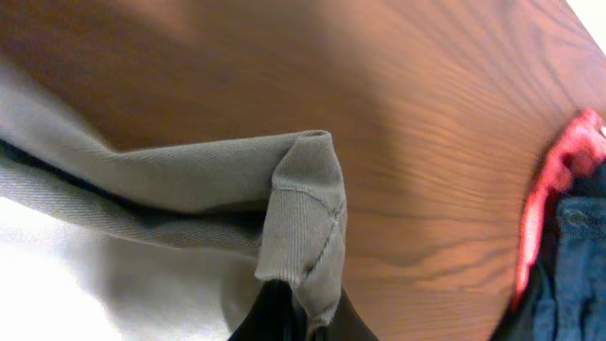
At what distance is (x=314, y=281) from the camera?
0.08 meters

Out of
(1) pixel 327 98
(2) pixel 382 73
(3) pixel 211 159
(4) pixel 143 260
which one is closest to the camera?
(3) pixel 211 159

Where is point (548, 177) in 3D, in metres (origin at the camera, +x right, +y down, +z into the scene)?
(0.274, 0.009, 0.336)

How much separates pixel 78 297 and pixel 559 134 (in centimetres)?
49.0

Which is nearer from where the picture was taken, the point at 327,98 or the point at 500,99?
the point at 327,98

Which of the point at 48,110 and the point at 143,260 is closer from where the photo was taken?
the point at 48,110

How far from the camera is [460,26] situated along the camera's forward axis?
261 millimetres

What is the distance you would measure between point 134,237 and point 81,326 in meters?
0.04

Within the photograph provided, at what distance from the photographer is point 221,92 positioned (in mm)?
159

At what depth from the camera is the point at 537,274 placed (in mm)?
333

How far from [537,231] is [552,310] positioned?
8.1cm

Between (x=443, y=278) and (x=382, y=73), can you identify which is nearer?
(x=382, y=73)

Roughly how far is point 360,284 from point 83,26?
215mm

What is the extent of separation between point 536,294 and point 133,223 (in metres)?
0.40

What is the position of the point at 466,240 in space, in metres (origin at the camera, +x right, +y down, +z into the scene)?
(0.154, 0.066, 0.284)

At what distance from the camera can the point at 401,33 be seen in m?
0.22

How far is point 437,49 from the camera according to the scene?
0.811 feet

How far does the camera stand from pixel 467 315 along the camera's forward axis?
0.29 m

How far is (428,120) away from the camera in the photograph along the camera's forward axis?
0.805 ft

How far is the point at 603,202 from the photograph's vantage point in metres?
0.29

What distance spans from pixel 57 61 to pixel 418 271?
26.6 cm

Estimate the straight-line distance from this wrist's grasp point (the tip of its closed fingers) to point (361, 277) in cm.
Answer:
13.7

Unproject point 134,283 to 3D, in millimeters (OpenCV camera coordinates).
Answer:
(-79, 55, 146)

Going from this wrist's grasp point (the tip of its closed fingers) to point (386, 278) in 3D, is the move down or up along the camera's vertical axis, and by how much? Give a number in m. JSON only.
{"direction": "down", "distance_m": 0.047}

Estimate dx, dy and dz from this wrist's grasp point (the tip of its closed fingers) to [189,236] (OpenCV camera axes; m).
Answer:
(-0.054, -0.002, 0.055)

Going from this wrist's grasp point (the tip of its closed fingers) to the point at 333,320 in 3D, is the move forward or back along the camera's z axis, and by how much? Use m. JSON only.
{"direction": "back", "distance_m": 0.034}

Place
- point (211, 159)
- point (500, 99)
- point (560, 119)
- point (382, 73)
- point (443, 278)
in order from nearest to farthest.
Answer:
point (211, 159) < point (382, 73) < point (443, 278) < point (500, 99) < point (560, 119)
